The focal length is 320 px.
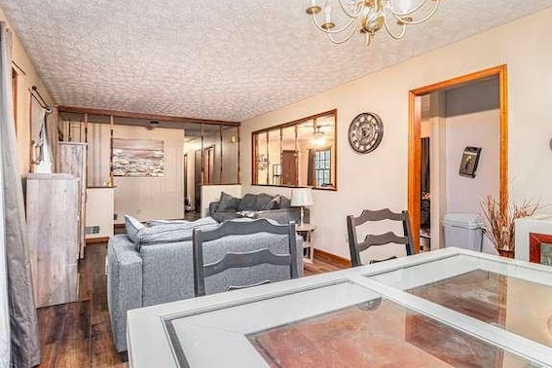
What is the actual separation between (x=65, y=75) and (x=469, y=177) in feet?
17.3

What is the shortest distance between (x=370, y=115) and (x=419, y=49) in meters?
0.95

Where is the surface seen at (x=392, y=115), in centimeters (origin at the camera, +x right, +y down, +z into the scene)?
(134, -79, 374)

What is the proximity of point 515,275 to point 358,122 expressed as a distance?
290 centimetres

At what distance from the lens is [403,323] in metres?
1.11

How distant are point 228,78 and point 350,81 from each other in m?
1.60

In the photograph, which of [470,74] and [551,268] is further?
[470,74]

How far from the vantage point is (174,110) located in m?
6.02

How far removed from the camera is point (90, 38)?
2877 mm

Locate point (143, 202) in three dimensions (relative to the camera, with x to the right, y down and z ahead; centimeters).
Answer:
(-327, 47, 781)

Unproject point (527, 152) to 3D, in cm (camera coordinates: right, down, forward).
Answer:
(202, -25, 266)

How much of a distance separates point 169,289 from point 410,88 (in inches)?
123

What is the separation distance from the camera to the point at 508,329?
104 centimetres

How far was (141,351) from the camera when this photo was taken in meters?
0.80

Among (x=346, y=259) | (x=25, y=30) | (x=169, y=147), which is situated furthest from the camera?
(x=169, y=147)

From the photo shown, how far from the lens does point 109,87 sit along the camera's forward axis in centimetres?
447

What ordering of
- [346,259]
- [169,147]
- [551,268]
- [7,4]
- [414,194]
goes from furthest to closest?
[169,147]
[346,259]
[414,194]
[7,4]
[551,268]

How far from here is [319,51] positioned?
3.22 m

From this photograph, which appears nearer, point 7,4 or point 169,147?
point 7,4

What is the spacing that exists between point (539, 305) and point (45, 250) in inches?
138

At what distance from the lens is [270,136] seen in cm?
640

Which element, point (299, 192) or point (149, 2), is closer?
point (149, 2)

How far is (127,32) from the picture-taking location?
2.76 meters
